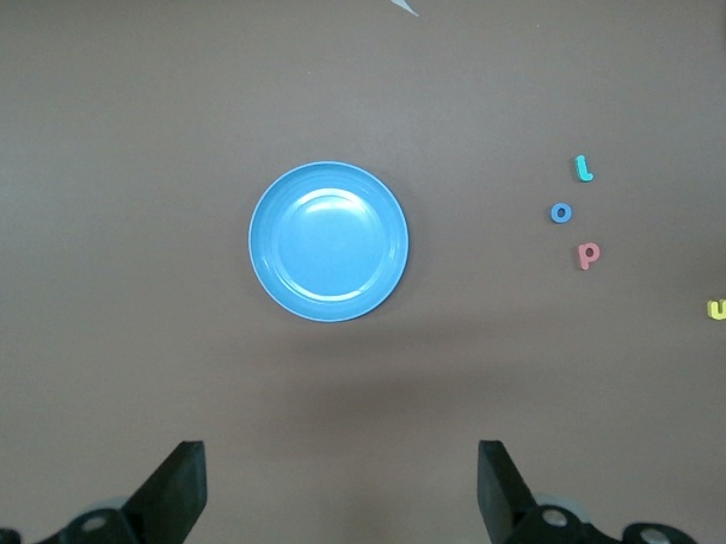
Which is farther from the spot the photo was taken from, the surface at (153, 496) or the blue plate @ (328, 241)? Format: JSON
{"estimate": "blue plate @ (328, 241)"}
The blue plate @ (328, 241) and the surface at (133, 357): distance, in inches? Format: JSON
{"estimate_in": 12.2}
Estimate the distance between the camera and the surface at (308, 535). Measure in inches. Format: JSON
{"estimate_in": 25.0}
